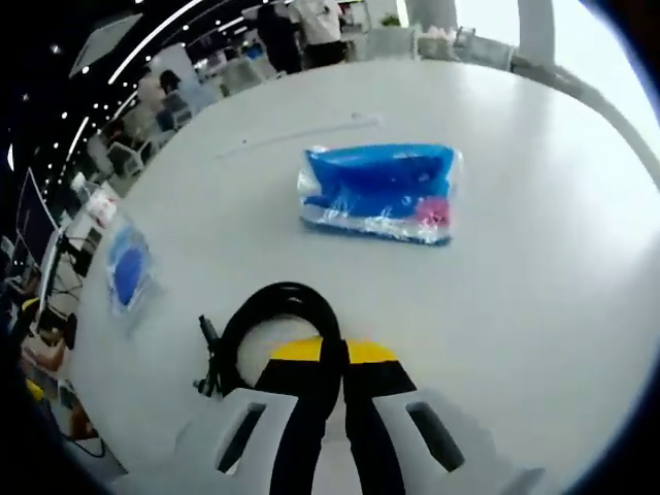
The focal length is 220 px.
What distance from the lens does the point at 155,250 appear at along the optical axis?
23.6 centimetres

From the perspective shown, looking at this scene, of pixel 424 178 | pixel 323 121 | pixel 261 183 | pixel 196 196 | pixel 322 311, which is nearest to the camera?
pixel 322 311

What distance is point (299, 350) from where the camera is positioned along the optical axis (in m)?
0.087

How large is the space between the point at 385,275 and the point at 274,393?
0.114m

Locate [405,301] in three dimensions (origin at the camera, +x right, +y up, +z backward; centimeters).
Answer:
(4.9, -4.0, -14.1)

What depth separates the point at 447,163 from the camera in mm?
146

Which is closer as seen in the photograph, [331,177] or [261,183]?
[331,177]

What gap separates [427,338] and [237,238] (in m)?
0.191

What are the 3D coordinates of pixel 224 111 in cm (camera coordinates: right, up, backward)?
(-36.4, 43.6, -56.3)

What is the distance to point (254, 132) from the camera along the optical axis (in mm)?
359

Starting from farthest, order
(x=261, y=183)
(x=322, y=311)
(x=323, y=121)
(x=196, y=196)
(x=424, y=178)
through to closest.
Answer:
1. (x=323, y=121)
2. (x=196, y=196)
3. (x=261, y=183)
4. (x=424, y=178)
5. (x=322, y=311)

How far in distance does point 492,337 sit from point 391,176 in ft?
0.482

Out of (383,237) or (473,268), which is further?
(383,237)

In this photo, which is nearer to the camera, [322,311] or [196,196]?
[322,311]

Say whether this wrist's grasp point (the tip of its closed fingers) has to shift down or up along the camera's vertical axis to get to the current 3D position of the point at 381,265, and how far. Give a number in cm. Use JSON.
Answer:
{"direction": "up", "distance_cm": 3.9}

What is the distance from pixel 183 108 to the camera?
1.718 meters

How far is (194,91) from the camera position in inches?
65.35

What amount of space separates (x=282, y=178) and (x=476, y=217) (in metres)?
0.212

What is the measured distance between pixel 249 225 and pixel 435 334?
0.640 feet

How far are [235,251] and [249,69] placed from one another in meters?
2.154

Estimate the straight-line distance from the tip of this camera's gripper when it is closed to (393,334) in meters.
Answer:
0.028

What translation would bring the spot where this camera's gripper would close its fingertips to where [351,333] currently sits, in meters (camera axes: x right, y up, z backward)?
(0.000, -0.005, -0.009)

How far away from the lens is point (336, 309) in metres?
0.148

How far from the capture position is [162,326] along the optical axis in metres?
0.165

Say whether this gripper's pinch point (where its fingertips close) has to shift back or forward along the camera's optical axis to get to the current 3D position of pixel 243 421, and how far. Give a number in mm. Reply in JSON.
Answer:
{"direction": "back", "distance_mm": 81}

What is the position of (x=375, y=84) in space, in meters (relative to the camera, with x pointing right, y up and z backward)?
(0.096, 0.370, -0.403)

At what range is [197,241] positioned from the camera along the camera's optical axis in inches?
8.69
